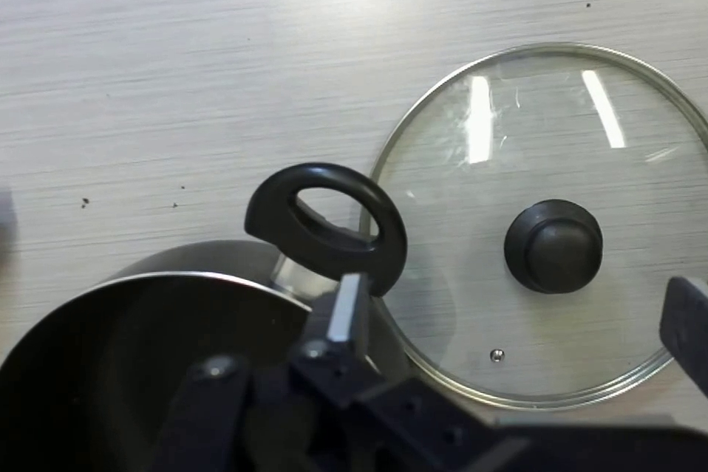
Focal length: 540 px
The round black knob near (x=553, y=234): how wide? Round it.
6 cm

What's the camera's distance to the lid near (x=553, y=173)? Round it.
37 cm

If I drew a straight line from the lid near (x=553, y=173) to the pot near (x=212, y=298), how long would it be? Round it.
25 cm

